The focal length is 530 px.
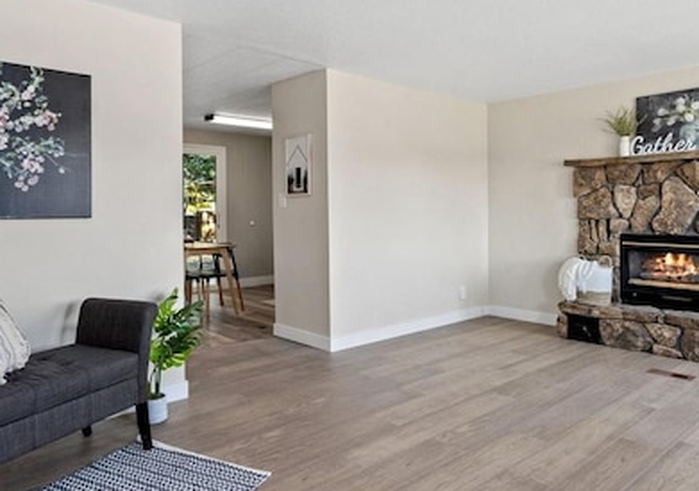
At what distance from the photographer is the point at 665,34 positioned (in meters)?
3.90

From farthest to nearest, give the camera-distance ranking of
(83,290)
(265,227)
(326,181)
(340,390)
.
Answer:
(265,227) → (326,181) → (340,390) → (83,290)

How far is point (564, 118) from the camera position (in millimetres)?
5571

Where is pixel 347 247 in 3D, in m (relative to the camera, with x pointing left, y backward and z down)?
(0.03, -4.69, 0.01)

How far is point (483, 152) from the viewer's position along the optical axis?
6.19 metres

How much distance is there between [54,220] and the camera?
275 cm

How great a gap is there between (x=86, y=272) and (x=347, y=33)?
90.7 inches

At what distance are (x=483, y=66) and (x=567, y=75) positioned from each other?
0.93m

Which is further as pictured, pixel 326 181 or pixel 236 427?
pixel 326 181

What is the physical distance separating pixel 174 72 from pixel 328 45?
3.85ft

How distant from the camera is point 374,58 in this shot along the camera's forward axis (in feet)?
13.8

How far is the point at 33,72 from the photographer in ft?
8.61

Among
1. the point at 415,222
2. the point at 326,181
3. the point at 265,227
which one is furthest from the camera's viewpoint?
the point at 265,227

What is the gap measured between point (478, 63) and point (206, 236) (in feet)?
16.2

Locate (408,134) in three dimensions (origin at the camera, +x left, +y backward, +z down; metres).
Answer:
(-0.56, -5.27, -1.10)

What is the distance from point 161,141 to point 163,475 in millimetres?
1963

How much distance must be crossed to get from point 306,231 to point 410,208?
1150 mm

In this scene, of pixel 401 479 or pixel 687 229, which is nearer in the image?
pixel 401 479

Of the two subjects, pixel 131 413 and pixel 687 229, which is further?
pixel 687 229

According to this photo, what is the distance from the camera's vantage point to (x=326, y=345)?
458 cm

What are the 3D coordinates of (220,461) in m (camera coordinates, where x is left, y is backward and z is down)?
(0.62, -2.47, 1.03)

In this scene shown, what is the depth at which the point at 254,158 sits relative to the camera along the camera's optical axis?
333 inches

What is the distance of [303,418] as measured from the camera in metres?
3.05
